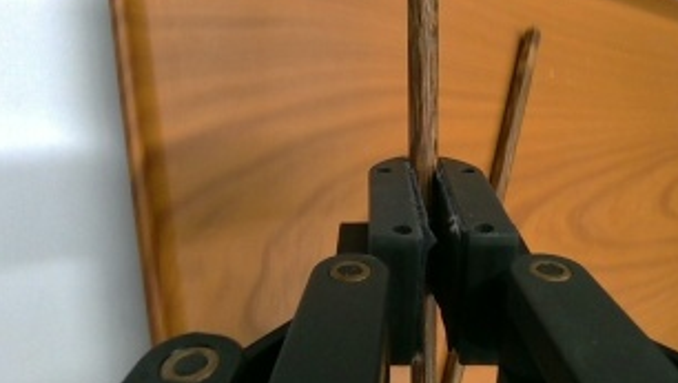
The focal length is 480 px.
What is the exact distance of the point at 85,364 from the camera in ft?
0.361

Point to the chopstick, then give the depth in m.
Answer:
[424,67], 0.089 m

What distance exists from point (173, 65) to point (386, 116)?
0.216 ft

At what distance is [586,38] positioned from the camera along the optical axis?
0.228m

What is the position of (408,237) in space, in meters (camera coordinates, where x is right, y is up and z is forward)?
(0.011, -0.007, 0.073)

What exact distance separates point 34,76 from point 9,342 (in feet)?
0.184

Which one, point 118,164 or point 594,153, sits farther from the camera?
point 594,153

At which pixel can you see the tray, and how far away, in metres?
[255, 100], 0.136 metres

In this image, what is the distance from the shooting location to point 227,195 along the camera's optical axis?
0.126m

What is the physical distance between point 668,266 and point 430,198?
0.752ft

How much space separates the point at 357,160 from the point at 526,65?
0.307 feet

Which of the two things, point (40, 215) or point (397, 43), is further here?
point (397, 43)

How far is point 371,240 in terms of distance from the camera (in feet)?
0.243

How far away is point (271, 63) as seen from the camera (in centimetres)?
13.9

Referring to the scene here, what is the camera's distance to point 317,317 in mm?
62

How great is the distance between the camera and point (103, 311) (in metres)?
0.113

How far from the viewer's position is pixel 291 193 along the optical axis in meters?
0.137

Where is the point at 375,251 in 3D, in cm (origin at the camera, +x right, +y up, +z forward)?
(0.6, -0.9, 7.4)

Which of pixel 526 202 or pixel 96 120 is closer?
pixel 96 120
